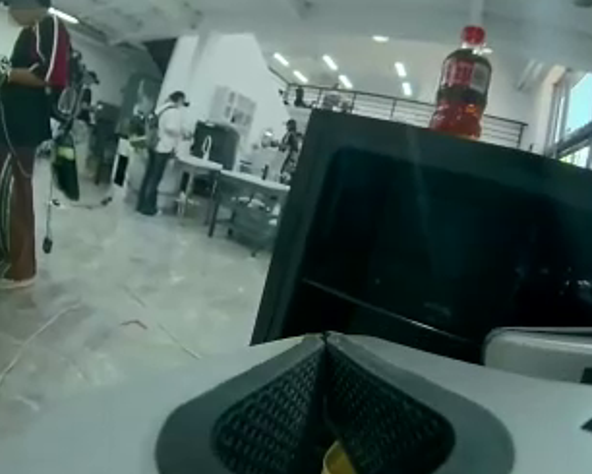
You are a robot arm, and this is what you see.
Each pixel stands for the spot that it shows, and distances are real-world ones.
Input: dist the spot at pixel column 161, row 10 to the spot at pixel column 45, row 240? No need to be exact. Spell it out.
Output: three hundred sixty-seven centimetres
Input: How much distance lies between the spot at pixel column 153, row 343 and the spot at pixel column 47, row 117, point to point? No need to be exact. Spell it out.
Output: one hundred twenty-two centimetres
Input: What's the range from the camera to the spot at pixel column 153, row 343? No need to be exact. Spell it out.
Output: one hundred thirty-six centimetres
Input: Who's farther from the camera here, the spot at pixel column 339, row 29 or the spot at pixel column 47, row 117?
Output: the spot at pixel column 339, row 29
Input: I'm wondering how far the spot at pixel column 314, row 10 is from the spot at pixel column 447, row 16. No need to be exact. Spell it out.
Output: one hundred fifty-one centimetres
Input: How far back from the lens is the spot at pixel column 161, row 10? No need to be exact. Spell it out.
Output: three hundred twenty-nine centimetres
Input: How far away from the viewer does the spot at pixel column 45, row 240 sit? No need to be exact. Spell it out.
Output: one hundred sixty-eight centimetres
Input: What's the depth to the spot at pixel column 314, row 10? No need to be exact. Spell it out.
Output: two hundred seventy-five centimetres
